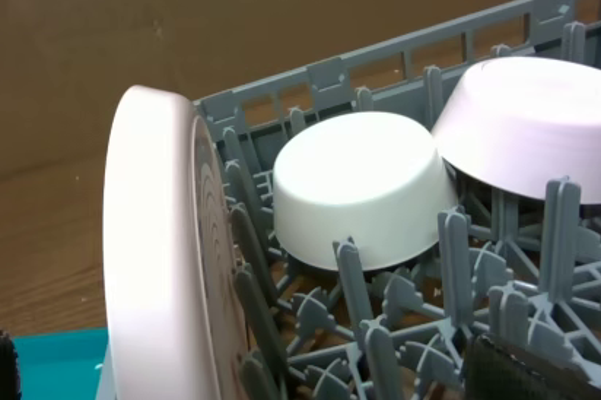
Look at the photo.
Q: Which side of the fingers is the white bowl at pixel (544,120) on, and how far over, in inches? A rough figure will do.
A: Right: 6 inches
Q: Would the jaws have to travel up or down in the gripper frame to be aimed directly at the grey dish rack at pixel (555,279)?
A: Down
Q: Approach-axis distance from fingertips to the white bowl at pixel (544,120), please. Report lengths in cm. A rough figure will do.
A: Around 17 centimeters
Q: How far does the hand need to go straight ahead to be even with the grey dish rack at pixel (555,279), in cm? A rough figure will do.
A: Around 13 centimeters
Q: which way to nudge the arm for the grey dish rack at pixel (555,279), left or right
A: Right
